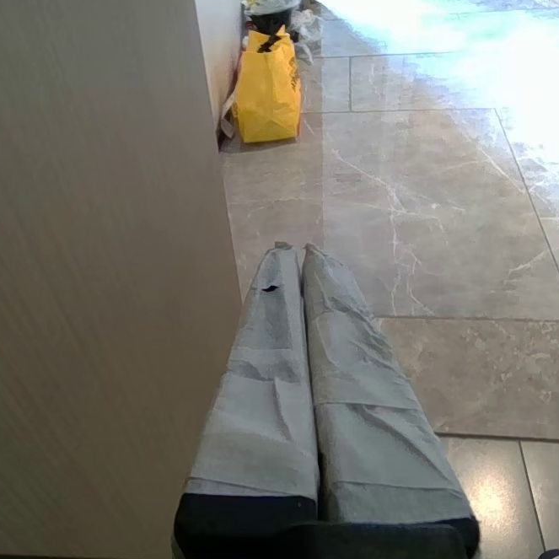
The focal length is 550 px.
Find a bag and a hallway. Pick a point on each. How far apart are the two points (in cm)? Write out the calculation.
Bag: at (266, 109), depth ~ 145.2 cm
Hallway: at (529, 170), depth ~ 134.3 cm
Gap in the image plane ~ 66.5 cm
Depth gap = 145.2 - 134.3 = 10.9 cm
Distance = sqrt(gap in the image plane**2 + depth gap**2) = sqrt(66.5**2 + 10.9**2) = 67.4 cm
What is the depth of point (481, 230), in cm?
120.0
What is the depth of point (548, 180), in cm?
130.7
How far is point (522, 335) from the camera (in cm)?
98.3
